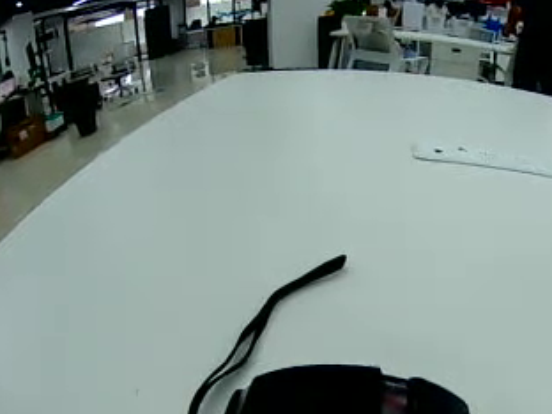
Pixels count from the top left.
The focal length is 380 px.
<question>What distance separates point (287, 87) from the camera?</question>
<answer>Approximately 0.755 m</answer>
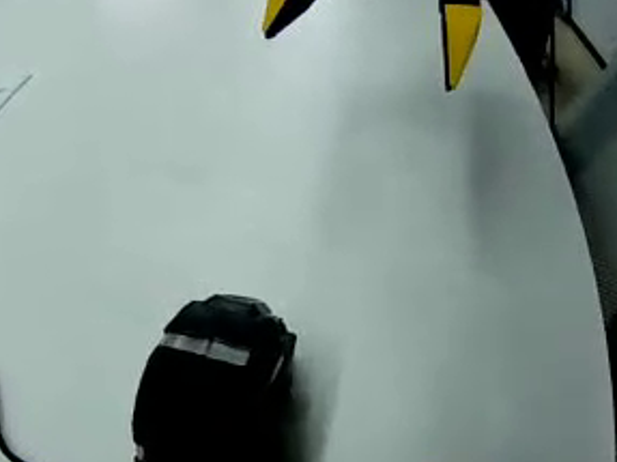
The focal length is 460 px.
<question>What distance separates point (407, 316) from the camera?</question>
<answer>Approximately 0.251 m</answer>
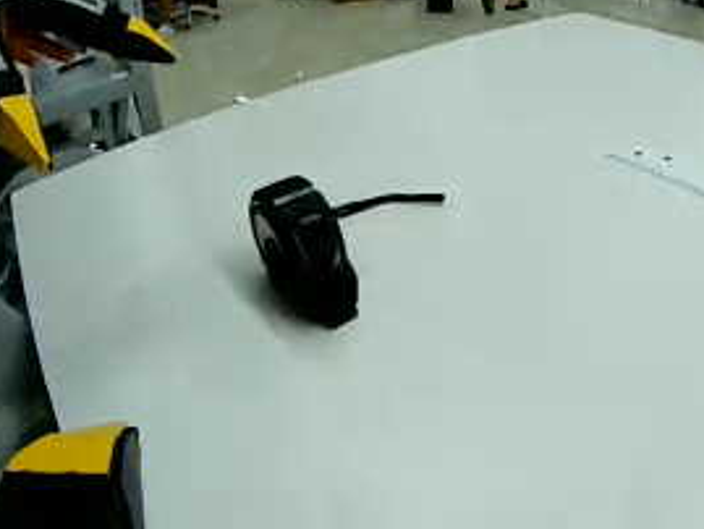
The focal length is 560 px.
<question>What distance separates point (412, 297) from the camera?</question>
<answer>Approximately 0.404 m</answer>
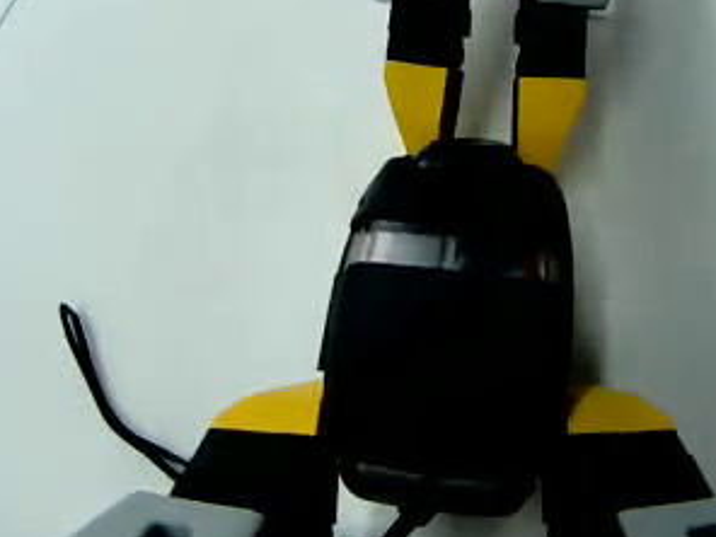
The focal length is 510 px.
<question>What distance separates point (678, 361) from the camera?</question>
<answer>Approximately 0.143 m</answer>
